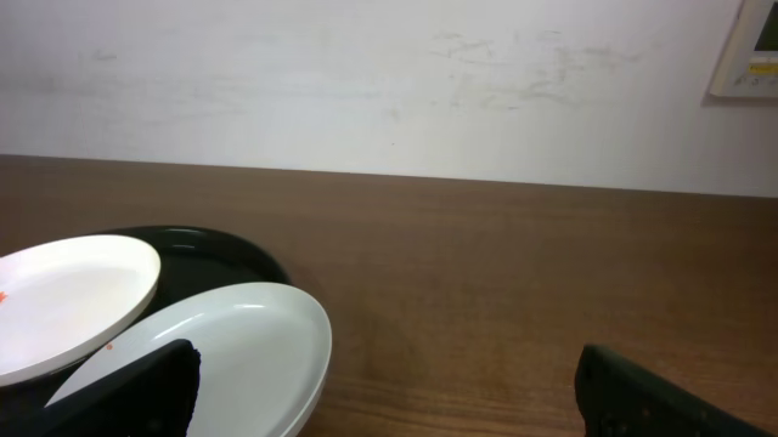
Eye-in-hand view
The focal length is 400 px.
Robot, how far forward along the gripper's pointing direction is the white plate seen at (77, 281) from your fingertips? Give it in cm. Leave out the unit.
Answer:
25.8
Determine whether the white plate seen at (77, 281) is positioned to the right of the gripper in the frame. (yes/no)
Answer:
no
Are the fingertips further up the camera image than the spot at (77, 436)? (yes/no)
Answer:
yes
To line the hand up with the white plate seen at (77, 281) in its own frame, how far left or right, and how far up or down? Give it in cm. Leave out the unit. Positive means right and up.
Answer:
(-31.3, -15.2)
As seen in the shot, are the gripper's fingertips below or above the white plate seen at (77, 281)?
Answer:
below
